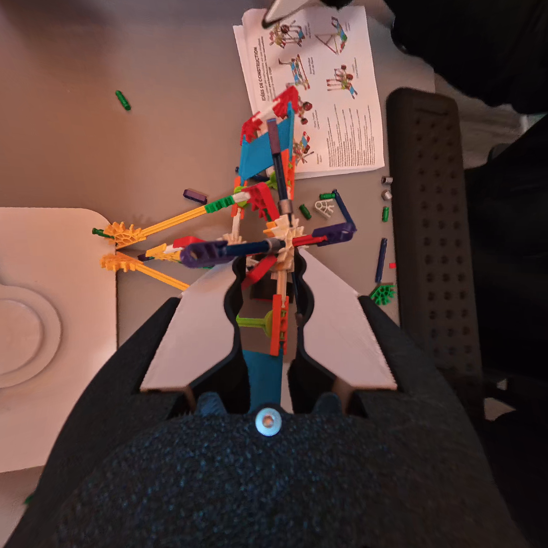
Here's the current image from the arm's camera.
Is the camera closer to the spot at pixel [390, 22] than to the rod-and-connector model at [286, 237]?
No.
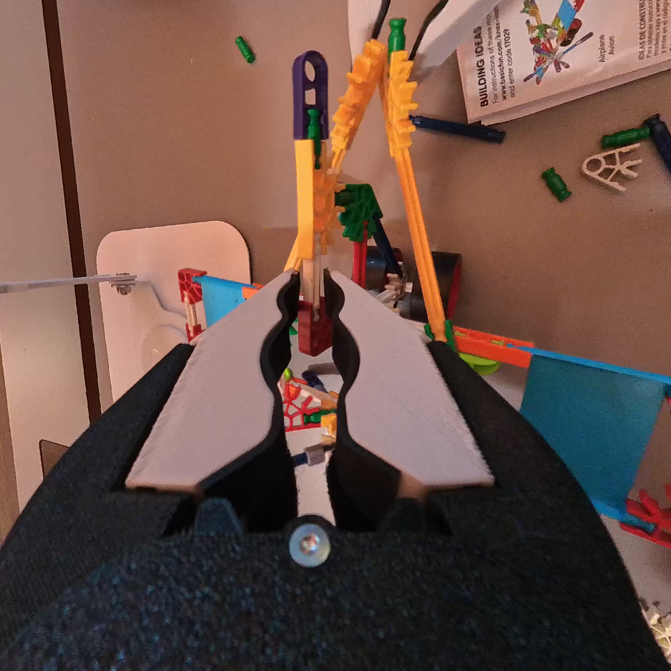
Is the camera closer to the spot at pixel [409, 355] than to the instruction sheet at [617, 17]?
Yes.
